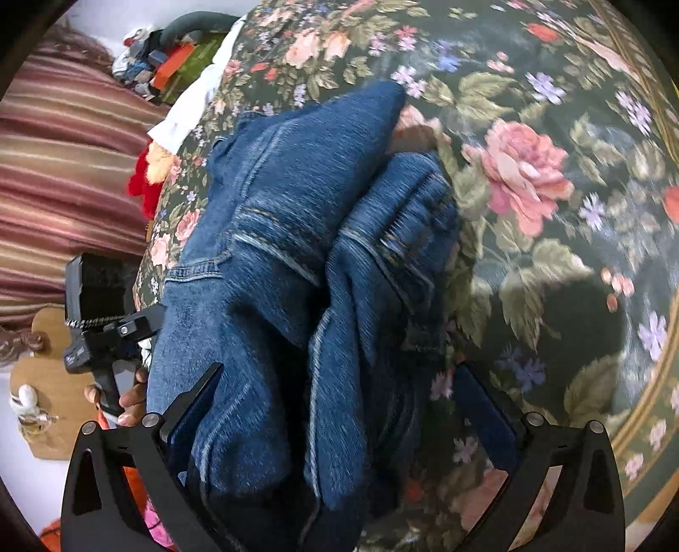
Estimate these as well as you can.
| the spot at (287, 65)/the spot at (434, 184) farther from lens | the spot at (287, 65) |
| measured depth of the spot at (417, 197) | 9 centimeters |
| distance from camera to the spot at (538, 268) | 9 centimeters |
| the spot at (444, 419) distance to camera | 10 centimeters |
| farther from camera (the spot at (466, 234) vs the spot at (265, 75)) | the spot at (265, 75) |
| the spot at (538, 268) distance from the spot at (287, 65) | 28 centimeters |
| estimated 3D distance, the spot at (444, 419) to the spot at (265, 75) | 36 centimeters |
